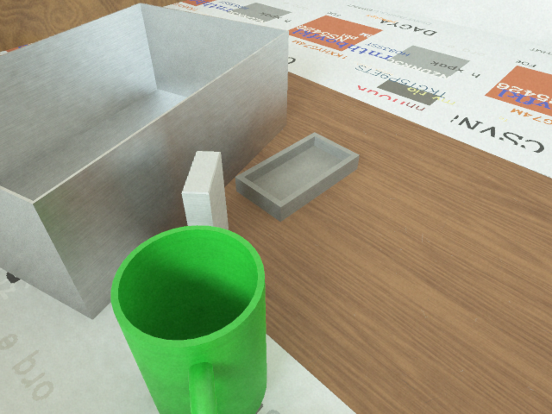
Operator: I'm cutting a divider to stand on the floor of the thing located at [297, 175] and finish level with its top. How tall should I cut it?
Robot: 0.011 m
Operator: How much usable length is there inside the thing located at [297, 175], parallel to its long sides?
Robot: 0.096 m
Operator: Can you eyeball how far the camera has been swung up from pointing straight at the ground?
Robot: 48°
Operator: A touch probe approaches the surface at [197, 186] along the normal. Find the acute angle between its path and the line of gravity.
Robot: 0°
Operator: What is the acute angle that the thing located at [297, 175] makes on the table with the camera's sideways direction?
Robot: 45°
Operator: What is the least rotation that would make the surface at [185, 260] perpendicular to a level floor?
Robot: 0°
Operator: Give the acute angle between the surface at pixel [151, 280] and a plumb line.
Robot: 0°
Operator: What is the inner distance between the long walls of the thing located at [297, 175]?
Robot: 0.046 m
